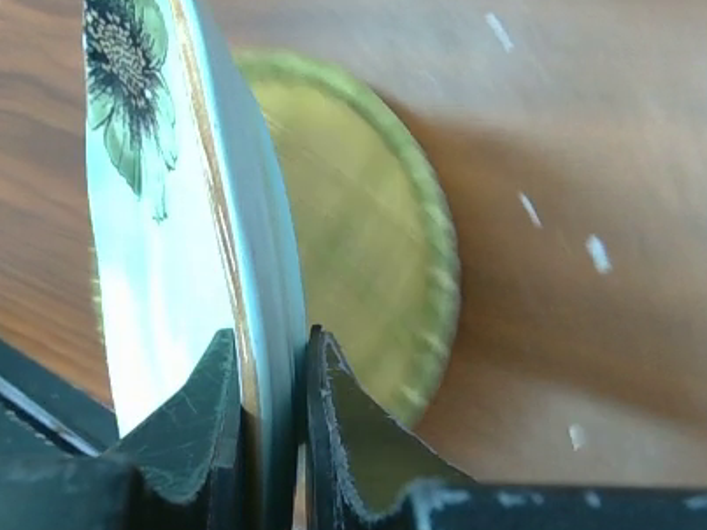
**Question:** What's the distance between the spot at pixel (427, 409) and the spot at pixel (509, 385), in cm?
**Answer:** Approx. 3.4 cm.

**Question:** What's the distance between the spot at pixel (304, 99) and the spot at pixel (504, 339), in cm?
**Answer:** Approx. 11.9 cm.

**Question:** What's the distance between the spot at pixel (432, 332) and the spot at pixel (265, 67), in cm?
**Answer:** Approx. 12.8 cm.

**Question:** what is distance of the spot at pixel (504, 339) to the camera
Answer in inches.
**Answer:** Approx. 10.1 in.

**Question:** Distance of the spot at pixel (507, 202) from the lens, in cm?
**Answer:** Approx. 25.5 cm.

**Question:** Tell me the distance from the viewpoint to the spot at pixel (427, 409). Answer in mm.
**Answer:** Approx. 272 mm.

